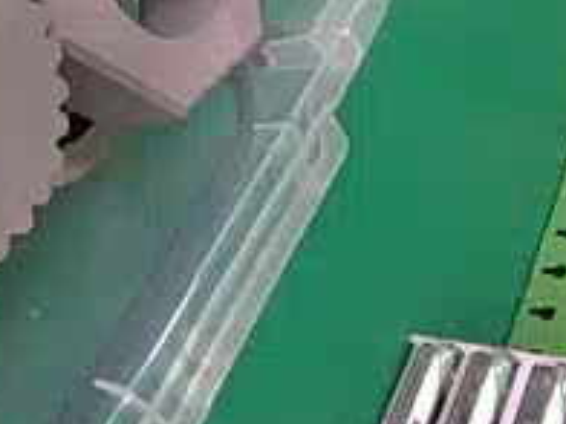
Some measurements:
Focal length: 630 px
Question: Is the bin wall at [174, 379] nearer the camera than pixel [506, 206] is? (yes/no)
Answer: yes

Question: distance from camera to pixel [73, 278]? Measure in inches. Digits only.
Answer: 7.7

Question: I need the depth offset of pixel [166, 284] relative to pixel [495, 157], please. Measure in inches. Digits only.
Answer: -17.1

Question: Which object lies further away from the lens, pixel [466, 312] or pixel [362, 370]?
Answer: pixel [466, 312]

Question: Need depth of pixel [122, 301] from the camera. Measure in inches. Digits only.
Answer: 6.9

